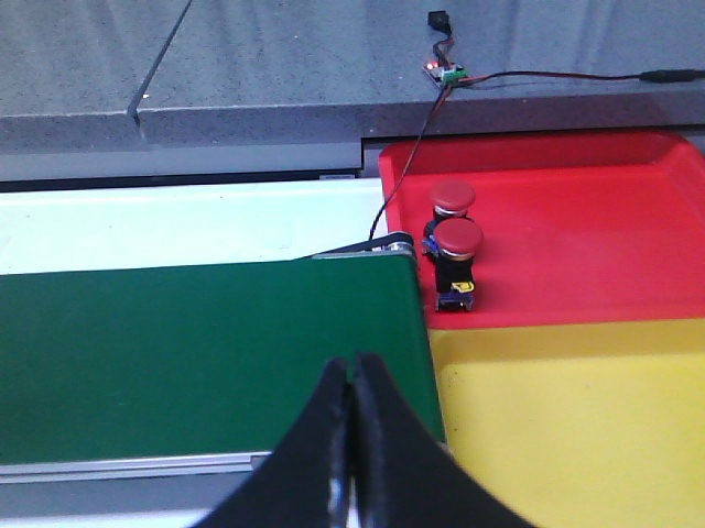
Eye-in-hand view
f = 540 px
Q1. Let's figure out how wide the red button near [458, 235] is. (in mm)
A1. Approximately 36mm.

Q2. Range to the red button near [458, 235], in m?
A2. I'd estimate 0.415m.

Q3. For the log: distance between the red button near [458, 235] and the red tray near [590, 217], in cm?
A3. approx 20.1cm

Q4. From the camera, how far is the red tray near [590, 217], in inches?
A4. Maybe 21.3in.

